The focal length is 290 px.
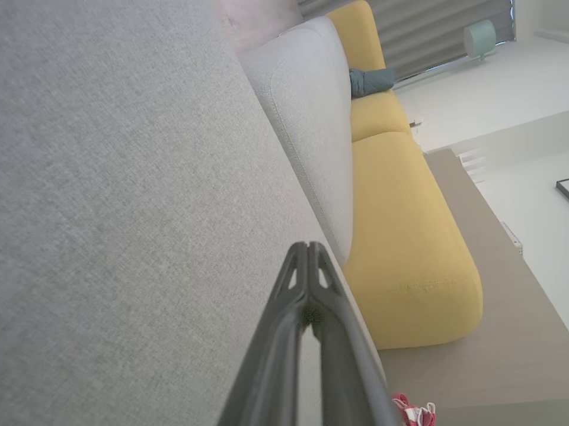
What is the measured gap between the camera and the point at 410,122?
2.346m

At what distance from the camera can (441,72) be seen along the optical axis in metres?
3.077

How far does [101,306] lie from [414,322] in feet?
2.777

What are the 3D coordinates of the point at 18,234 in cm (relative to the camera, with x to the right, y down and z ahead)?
(-10.9, 0.9, 12.1)

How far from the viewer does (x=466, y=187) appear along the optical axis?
1426 millimetres

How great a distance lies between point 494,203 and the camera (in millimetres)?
1614

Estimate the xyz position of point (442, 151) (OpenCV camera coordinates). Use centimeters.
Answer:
(101.5, -40.0, 179.8)

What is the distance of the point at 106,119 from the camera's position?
0.558 ft

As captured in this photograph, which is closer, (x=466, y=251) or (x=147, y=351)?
(x=147, y=351)

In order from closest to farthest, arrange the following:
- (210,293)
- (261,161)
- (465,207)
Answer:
1. (210,293)
2. (261,161)
3. (465,207)

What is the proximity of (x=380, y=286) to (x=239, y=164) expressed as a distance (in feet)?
2.107

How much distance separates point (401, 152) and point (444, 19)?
270.5cm

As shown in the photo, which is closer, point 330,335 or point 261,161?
point 330,335

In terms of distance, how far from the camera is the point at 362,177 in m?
1.290

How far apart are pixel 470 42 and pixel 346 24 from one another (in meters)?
1.262

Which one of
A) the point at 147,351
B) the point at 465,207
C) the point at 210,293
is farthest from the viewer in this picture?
the point at 465,207

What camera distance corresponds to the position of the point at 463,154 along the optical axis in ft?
5.942

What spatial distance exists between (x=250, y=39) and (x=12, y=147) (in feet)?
5.466

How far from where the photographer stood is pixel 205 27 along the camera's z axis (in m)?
0.319

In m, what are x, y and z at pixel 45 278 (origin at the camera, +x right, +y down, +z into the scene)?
(-0.102, 0.028, 0.126)

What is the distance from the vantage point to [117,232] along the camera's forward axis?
0.518ft

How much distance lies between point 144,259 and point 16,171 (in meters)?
0.069

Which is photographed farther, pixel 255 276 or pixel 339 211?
pixel 339 211
